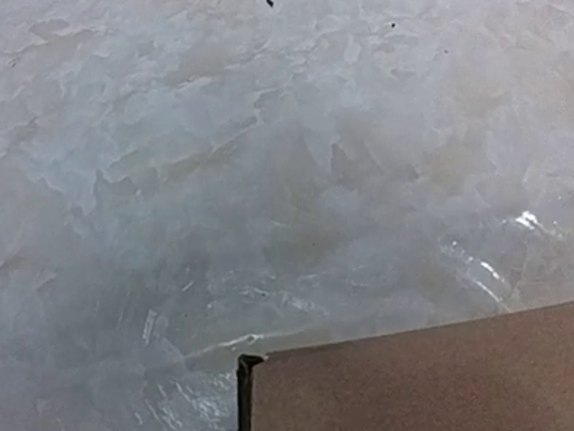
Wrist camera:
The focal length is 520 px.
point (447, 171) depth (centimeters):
22
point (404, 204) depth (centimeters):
22
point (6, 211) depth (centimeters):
23
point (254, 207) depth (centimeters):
22
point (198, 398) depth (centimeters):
19
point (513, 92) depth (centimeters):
23
